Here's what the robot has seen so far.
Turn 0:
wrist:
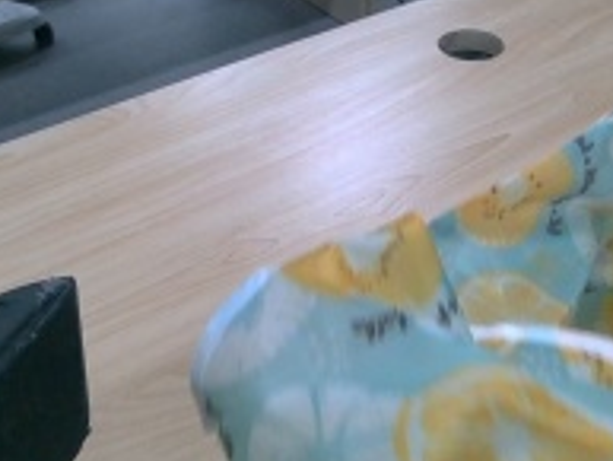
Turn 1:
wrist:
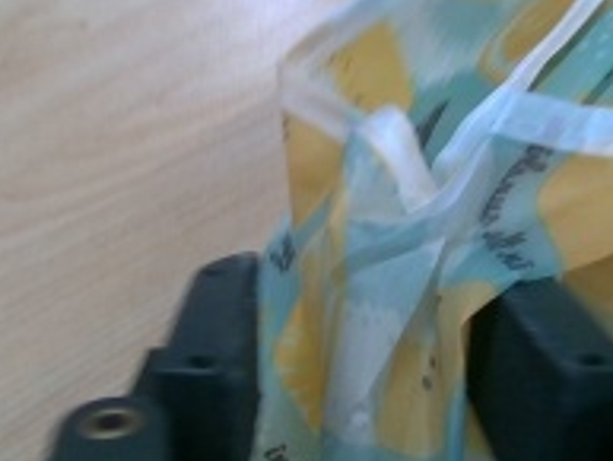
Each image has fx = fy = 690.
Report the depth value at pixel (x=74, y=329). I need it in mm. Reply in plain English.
170 mm, roughly.
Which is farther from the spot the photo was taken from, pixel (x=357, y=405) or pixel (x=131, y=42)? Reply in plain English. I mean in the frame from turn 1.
Pixel (x=131, y=42) is the more distant one.
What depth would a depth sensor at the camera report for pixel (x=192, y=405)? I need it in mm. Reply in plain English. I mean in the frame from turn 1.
Approximately 75 mm.
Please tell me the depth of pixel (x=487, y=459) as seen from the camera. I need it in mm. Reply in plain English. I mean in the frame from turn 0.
That's 143 mm.
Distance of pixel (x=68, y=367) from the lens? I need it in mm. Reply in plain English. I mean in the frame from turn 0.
That's 88 mm.
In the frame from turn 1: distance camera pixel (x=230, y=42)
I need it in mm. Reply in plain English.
Looks like 227 mm.
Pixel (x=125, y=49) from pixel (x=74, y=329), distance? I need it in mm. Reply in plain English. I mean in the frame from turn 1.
Roughly 102 mm in a straight line.
